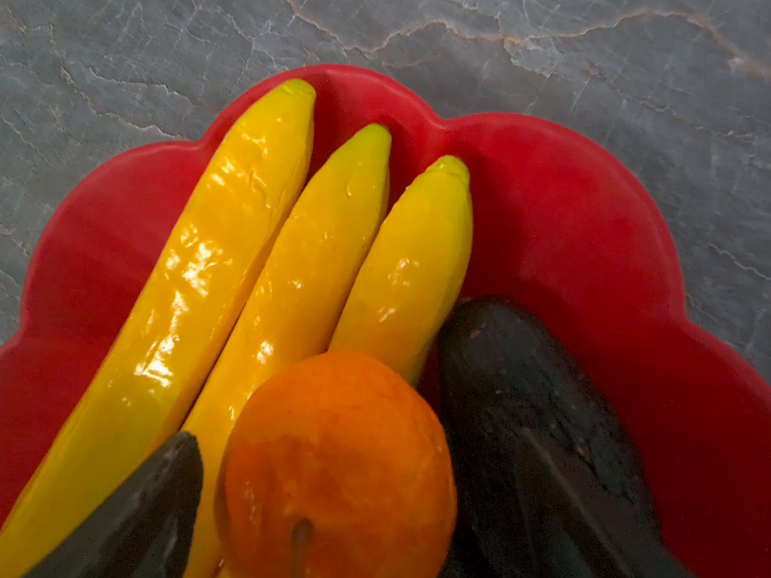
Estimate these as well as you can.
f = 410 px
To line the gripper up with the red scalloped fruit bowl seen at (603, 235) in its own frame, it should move 3.1 in right and 1.2 in up.
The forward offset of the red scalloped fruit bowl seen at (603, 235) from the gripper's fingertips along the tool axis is 1.9 in.
